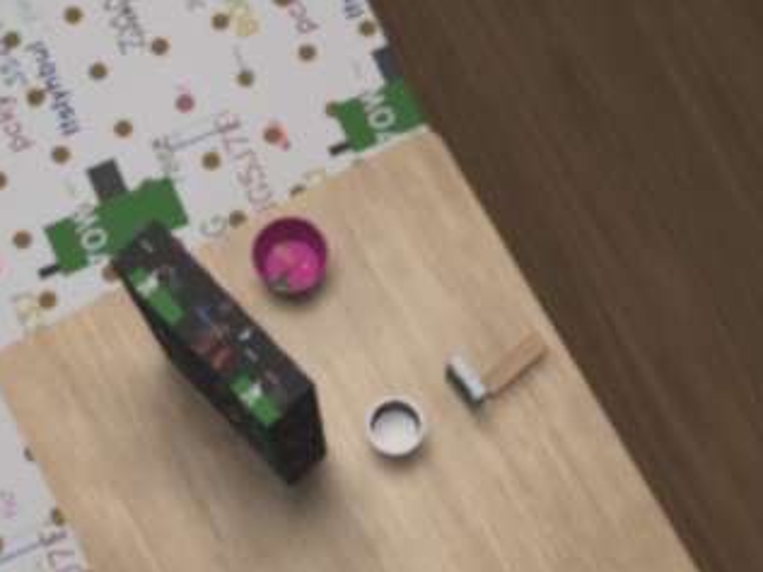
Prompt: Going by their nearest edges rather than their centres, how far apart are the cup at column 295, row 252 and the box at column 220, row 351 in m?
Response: approx. 0.046 m

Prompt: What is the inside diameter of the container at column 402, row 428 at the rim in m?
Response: approx. 0.035 m

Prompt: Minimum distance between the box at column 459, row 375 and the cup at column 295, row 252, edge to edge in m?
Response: approx. 0.108 m

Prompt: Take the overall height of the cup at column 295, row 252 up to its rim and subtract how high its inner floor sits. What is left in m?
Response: approx. 0.035 m

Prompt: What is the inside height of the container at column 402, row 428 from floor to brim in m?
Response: approx. 0.035 m

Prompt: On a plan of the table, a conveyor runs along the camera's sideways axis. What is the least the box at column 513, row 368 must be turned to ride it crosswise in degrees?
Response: approx. 48 deg

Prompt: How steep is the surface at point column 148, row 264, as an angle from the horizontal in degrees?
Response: approx. 0 deg

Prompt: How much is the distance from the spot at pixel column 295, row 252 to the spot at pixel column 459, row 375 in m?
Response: approx. 0.163 m

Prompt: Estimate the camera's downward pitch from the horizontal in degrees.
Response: approx. 75 deg

